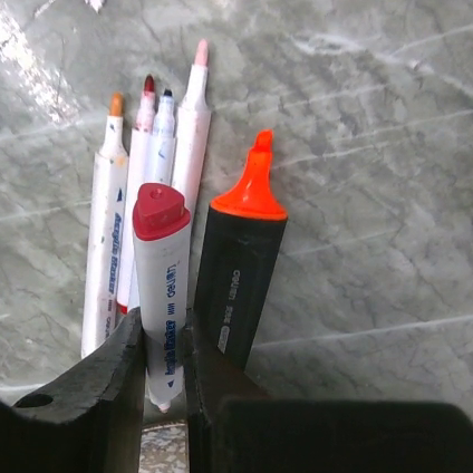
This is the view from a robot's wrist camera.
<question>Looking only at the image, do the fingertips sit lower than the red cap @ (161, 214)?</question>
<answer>yes</answer>
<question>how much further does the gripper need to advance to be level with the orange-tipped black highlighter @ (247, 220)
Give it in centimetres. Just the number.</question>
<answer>2.5</answer>
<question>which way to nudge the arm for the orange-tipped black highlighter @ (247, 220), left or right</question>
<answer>right</answer>
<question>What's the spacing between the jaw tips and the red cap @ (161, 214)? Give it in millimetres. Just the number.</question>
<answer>62</answer>
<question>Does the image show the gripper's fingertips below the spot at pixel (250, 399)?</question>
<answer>no</answer>
